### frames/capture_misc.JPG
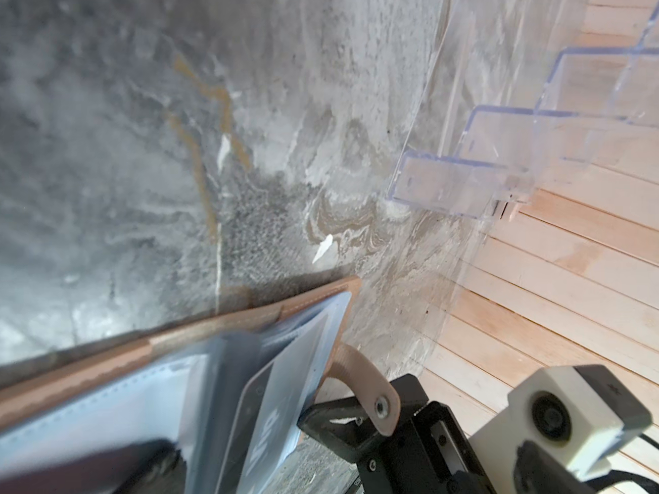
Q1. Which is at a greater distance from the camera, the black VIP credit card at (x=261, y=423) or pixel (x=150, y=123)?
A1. the black VIP credit card at (x=261, y=423)

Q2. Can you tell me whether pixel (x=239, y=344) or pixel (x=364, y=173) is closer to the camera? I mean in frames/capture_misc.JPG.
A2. pixel (x=239, y=344)

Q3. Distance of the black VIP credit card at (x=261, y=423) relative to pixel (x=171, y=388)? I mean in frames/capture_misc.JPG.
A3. 5.3 cm

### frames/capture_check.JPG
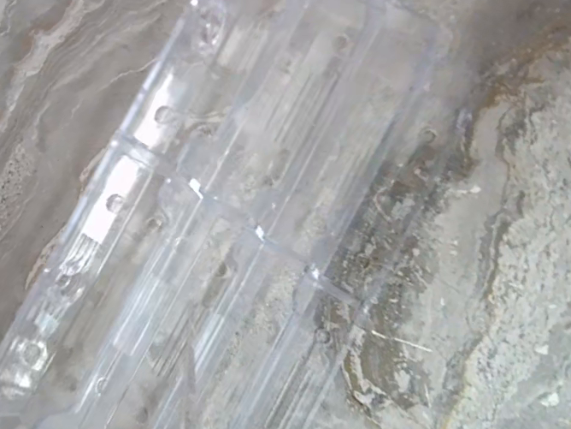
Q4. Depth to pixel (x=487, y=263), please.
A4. 27.0 cm

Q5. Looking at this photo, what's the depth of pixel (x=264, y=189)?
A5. 27.6 cm

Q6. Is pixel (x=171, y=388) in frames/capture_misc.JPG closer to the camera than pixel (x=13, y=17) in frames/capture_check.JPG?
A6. yes

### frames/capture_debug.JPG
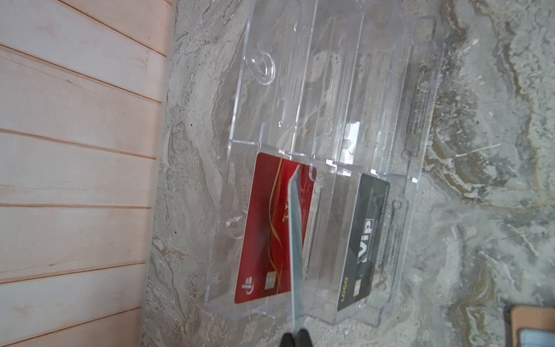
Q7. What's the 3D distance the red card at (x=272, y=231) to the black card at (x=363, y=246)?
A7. 6.2 cm

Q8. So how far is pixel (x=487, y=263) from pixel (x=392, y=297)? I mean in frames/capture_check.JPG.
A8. 4.3 cm

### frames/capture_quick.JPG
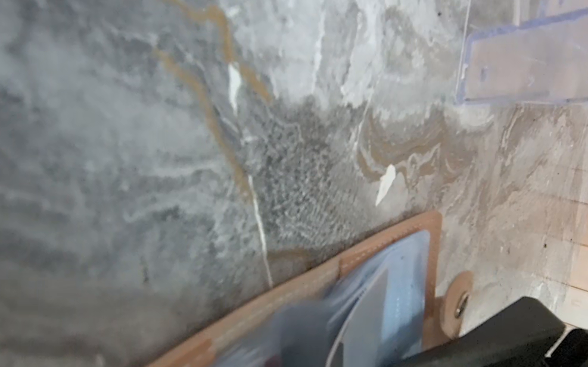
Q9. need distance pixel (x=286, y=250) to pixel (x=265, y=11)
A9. 4.8 cm

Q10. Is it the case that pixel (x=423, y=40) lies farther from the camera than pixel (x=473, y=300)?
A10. no

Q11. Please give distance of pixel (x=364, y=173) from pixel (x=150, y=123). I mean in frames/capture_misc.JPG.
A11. 8.6 cm

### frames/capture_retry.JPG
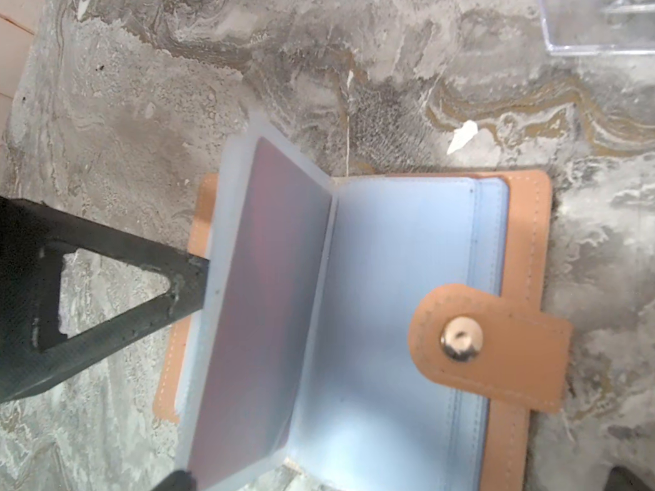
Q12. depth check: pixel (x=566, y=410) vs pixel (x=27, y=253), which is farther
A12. pixel (x=27, y=253)

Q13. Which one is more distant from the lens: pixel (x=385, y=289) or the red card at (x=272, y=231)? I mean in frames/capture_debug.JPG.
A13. pixel (x=385, y=289)

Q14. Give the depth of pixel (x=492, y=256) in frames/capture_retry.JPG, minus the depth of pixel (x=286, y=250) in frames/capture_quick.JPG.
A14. 2.1 cm

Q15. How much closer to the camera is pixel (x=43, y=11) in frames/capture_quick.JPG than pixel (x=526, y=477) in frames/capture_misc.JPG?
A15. 2.5 cm

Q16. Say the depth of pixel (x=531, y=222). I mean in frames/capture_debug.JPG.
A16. 15.0 cm

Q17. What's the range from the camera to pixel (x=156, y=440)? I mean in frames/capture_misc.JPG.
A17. 9.2 cm

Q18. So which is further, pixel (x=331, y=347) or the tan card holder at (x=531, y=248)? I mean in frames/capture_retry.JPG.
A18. pixel (x=331, y=347)

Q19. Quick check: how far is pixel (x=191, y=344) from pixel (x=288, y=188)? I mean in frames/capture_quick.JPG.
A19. 3.7 cm

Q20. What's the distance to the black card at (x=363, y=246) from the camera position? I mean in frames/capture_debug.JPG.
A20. 16.7 cm

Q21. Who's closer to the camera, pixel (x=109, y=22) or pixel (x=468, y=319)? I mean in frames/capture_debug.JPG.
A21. pixel (x=468, y=319)

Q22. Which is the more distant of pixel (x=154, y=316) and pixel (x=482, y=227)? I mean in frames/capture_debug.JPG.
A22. pixel (x=154, y=316)

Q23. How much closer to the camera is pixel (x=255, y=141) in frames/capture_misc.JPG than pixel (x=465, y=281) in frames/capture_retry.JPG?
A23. 3.4 cm

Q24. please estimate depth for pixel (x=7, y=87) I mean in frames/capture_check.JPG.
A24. 28.6 cm

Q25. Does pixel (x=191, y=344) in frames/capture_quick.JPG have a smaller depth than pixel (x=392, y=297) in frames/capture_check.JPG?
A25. yes

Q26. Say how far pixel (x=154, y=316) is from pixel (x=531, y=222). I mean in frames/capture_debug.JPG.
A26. 40.0 cm

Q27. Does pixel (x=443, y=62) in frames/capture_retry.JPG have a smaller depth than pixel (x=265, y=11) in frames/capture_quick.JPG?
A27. no

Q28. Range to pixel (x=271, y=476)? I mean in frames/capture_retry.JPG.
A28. 16.7 cm

